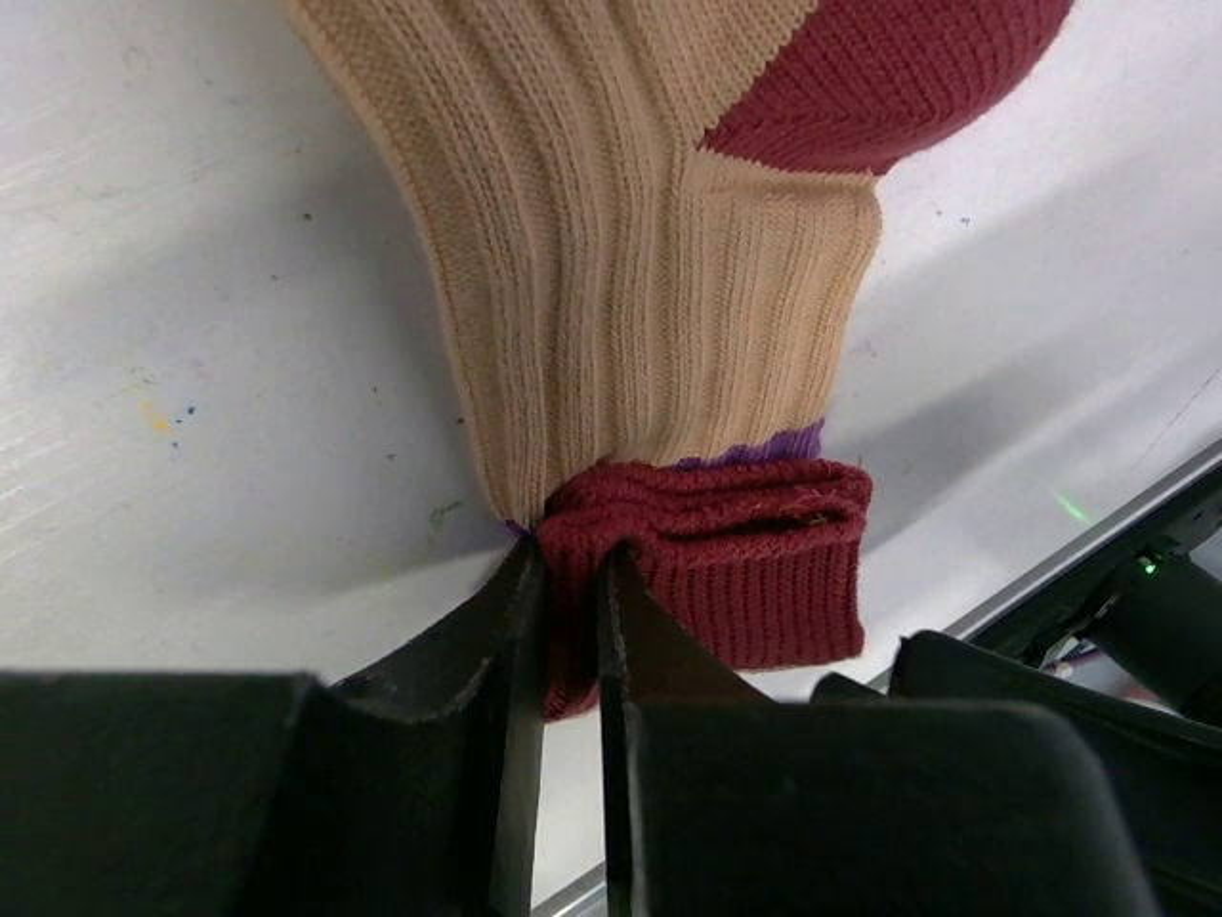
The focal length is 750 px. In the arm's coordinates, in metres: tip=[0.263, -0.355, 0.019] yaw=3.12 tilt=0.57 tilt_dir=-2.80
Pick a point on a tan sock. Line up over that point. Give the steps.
Tan sock: at (652, 262)
Where the gripper would land: (562, 530)
Error right in the picture ≈ 0.011 m
Error up in the picture ≈ 0.061 m
Picture right, in the arm's axes = (cos(yaw), sin(yaw)) = (cos(3.12), sin(3.12)) = (-1.000, 0.022)
Picture up, in the arm's axes = (-sin(yaw), cos(yaw)) = (-0.022, -1.000)
Move = error right × picture right + error up × picture up = 0.011 × (-1.000, 0.022) + 0.061 × (-0.022, -1.000) = (-0.012, -0.061) m
Goal = tip + move = (0.263, -0.355) + (-0.012, -0.061) = (0.251, -0.416) m
Distance to move = √((-0.012)² + (-0.061)²) = 0.062 m
Already lined up (within 0.02 m)? 0.062 ≥ 0.02, so no
